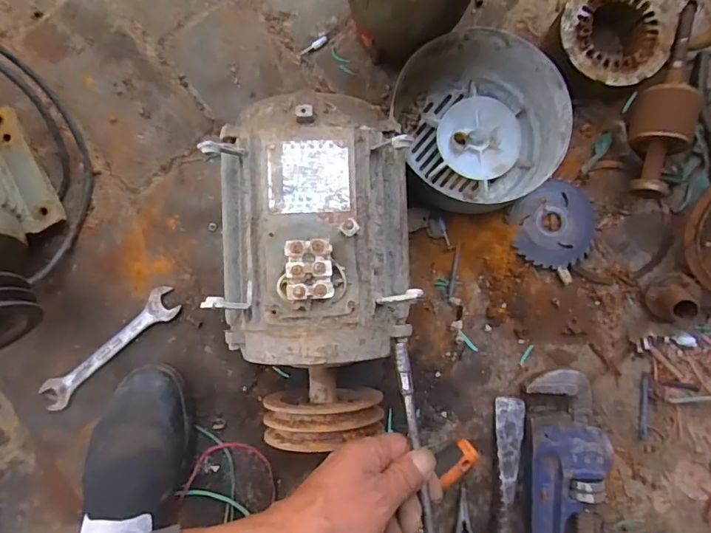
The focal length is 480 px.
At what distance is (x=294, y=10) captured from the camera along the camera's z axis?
1.837 feet

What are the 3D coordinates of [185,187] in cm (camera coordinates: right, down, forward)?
(-19.2, -8.9, 54.1)

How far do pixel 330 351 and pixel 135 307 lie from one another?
283 mm

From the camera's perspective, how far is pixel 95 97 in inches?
21.68

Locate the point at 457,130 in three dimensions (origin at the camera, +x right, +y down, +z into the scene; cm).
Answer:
(11.1, -14.8, 52.2)

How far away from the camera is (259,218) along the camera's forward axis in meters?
0.375

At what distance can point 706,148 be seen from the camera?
54.5 centimetres

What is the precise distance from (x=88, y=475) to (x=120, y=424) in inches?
2.33

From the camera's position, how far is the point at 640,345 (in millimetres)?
525

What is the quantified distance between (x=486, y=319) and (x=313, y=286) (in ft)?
0.858

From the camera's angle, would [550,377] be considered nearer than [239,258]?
No

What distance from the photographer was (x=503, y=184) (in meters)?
0.541

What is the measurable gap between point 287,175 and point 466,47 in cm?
26.8

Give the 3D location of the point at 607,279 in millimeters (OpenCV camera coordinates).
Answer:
(282, 14, 536)

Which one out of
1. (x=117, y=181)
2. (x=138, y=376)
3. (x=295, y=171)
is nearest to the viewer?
(x=295, y=171)

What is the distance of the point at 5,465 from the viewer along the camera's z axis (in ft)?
1.732

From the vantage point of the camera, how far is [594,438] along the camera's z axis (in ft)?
1.611

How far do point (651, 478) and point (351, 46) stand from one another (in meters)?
0.583

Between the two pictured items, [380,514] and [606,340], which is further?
[606,340]

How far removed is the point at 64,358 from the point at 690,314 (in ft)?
2.179

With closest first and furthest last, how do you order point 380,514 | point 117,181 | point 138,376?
point 380,514 < point 138,376 < point 117,181

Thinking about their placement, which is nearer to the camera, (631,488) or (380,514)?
(380,514)

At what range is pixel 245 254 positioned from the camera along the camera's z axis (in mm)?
384
